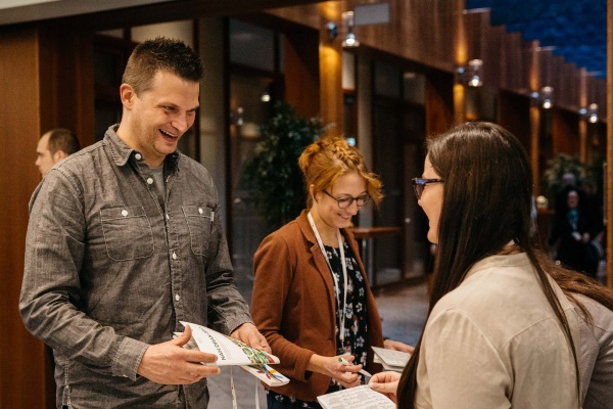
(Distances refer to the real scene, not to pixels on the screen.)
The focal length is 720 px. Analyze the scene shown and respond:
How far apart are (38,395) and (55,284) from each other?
2848mm

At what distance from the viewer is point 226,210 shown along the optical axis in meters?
8.88

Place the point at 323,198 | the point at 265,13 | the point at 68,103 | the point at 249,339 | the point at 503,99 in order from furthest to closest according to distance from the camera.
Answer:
the point at 503,99
the point at 265,13
the point at 68,103
the point at 323,198
the point at 249,339

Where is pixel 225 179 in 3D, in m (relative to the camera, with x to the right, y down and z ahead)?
(-1.00, -0.31, 8.91)

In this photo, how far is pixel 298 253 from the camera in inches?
99.3

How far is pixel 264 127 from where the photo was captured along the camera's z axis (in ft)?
26.7

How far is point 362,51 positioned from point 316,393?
856 centimetres

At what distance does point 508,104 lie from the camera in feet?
49.0

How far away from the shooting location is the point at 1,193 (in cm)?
454

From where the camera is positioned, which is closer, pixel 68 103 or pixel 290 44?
pixel 68 103

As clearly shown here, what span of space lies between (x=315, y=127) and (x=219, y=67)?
4.95 feet

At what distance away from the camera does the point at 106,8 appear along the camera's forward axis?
3768mm

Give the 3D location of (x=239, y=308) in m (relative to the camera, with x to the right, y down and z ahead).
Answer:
(-0.21, 0.33, 2.29)

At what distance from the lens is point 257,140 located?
9.55m

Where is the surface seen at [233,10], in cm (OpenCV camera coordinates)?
(-40, -107, 400)

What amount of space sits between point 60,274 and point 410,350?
127 centimetres

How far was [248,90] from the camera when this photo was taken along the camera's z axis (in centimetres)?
935

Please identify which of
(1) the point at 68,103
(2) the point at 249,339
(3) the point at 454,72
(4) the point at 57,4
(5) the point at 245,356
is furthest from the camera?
(3) the point at 454,72

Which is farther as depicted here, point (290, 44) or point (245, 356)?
point (290, 44)

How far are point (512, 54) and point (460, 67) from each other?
2292mm

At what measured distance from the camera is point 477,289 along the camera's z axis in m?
1.25

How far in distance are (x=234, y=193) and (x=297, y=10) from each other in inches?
93.6

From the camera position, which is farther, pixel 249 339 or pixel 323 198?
pixel 323 198
